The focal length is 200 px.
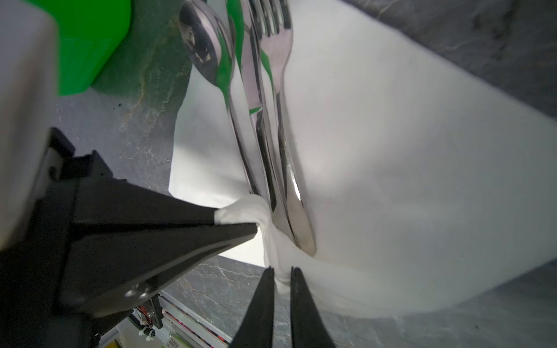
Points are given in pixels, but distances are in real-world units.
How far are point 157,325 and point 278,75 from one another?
0.438 m

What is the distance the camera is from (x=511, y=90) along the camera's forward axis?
0.223 ft

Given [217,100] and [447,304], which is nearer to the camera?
[447,304]

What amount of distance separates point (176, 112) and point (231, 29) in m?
0.089

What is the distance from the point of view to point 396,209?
0.314 feet

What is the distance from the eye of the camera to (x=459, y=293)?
0.299ft

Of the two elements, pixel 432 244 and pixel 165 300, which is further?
pixel 165 300

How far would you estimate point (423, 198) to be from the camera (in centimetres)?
8.9

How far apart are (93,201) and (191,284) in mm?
211

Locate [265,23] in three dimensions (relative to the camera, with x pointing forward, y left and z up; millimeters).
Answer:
(107, 9, 74)

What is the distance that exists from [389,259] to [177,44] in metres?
0.199

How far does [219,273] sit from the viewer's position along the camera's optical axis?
0.668 feet

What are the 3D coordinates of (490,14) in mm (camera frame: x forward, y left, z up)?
(66, -71, 49)

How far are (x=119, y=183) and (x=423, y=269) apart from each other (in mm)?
149

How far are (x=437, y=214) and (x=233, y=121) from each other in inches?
4.94

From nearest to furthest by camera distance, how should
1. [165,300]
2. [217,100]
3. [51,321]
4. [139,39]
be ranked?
[51,321], [217,100], [139,39], [165,300]

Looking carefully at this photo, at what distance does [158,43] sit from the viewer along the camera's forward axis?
0.538 ft

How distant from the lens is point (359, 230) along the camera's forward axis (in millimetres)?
108

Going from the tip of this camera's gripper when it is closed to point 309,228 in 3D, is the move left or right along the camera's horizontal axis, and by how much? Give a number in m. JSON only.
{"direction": "right", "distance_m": 0.019}

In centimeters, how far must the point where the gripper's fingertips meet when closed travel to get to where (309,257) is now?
4.2

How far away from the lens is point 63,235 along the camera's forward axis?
7.3 centimetres

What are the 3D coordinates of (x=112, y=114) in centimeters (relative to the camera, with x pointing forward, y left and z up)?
(24.7, 21.4, 6.3)

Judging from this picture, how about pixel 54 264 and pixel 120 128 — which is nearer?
pixel 54 264

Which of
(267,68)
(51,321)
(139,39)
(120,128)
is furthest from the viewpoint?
(120,128)

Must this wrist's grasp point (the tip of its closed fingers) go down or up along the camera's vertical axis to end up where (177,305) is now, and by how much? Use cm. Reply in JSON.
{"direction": "down", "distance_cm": 14.1}

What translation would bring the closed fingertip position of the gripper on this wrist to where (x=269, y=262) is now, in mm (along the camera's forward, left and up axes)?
(16, 6, 1)

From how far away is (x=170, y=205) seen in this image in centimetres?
9.8
